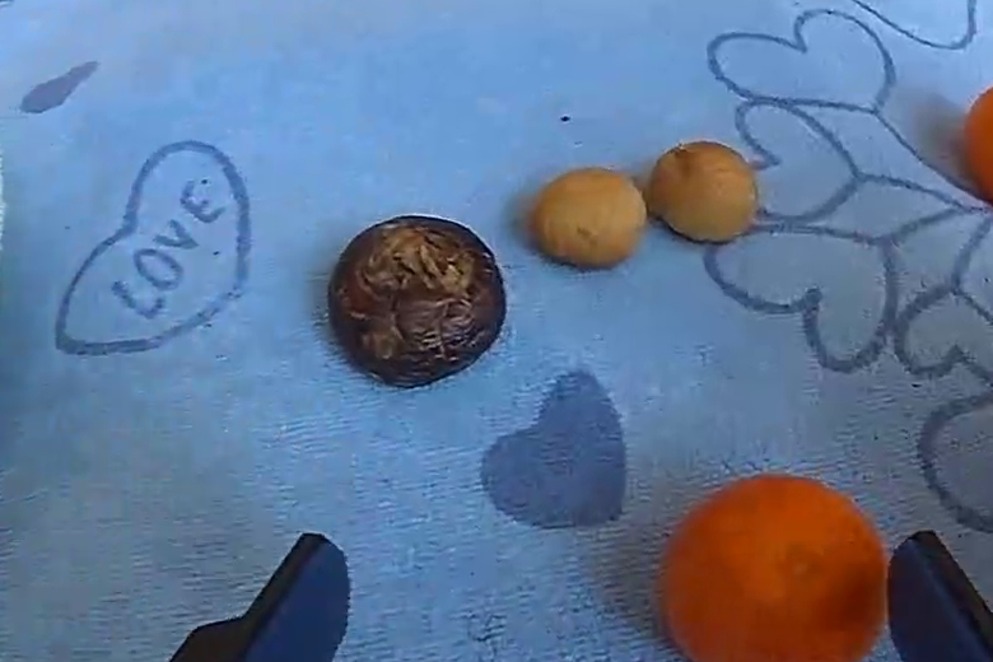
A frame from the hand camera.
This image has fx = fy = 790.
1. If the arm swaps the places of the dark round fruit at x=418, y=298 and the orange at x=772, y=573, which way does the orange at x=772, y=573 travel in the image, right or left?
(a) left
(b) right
a
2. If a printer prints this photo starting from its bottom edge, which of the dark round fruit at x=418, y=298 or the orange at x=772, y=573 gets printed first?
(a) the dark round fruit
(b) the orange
b
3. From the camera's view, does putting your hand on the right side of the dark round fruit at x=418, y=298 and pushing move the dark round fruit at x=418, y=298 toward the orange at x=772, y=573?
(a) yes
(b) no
b
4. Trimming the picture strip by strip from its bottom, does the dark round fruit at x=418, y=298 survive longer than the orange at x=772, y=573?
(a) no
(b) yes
b
